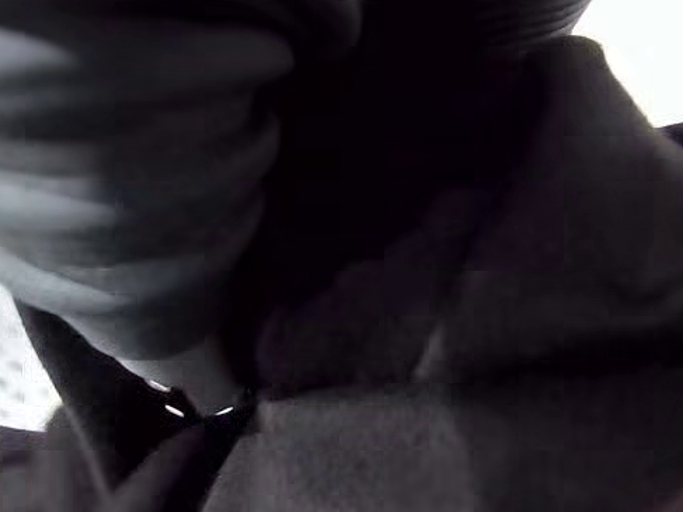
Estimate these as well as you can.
How far is the spot at pixel (363,331) from me, looking through this camera (centimeters)?
6.6
depth from camera for the spot at pixel (659,441)
I need it in centimeters.
4.8
how far away is the spot at pixel (58,285) from the camera in this shot
I need it in centimeters.
6.2
Does the camera see the spot at pixel (218,372) from a shorter distance than the spot at pixel (391,446)?
No
How far into the scene is the spot at pixel (37,299), counting from the camera (centimeters)?
6.3
Camera distance of the spot at pixel (463,368) (centimeters)?
6.0
